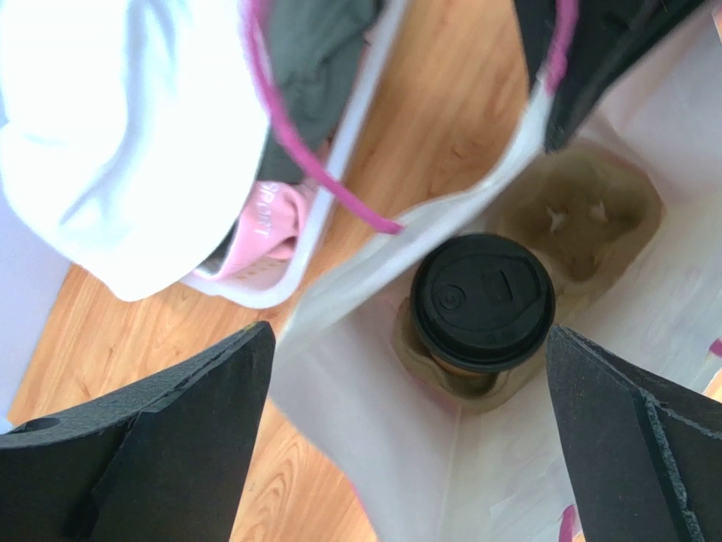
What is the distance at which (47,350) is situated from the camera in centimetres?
59.7

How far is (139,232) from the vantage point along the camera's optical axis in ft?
1.101

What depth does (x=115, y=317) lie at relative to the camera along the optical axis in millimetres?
559

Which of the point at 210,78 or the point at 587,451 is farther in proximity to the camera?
the point at 210,78

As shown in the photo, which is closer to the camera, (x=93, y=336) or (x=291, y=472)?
(x=291, y=472)

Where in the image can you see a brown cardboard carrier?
(590, 214)

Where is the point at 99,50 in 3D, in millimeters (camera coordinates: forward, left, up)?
(298, 150, 127)

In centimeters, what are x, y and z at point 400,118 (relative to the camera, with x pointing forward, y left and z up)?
(44.0, -3.7, 13.7)

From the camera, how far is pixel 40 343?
1.969 ft

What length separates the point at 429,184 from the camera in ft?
1.418

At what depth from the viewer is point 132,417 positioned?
0.268ft

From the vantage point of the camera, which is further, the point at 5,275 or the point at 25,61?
the point at 5,275

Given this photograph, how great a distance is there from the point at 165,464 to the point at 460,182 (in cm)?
37.2

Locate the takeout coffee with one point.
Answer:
(481,302)

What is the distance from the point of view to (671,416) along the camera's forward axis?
0.246 feet

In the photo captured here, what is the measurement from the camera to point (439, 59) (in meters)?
0.426

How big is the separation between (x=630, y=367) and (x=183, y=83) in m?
0.311

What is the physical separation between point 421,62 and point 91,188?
0.929 feet

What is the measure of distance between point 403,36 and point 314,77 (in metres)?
0.160
